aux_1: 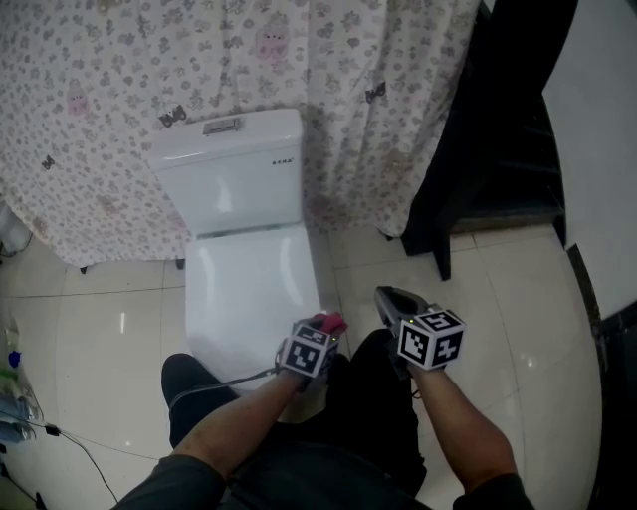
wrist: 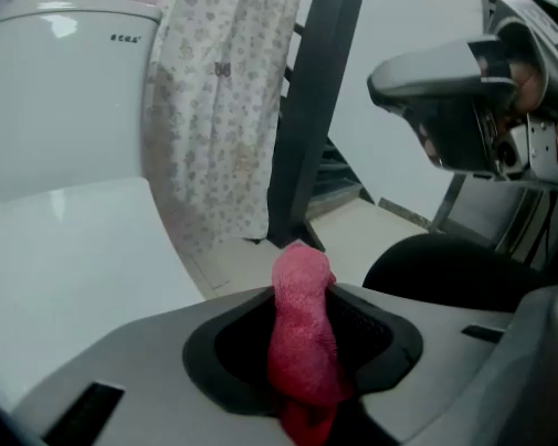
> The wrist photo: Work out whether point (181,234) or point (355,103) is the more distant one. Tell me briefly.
From the camera's viewpoint, the farther of point (181,234) and point (355,103) is point (355,103).
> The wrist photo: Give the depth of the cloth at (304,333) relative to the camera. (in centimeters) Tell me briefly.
Looking through the camera, the cloth at (304,333) is about 9.0 centimetres away.
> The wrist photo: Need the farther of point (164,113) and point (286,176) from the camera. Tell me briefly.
Of point (164,113) and point (286,176), the more remote from the camera is point (286,176).
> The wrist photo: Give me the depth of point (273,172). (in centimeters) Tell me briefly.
The camera is separated from point (273,172) by 73.4 centimetres.
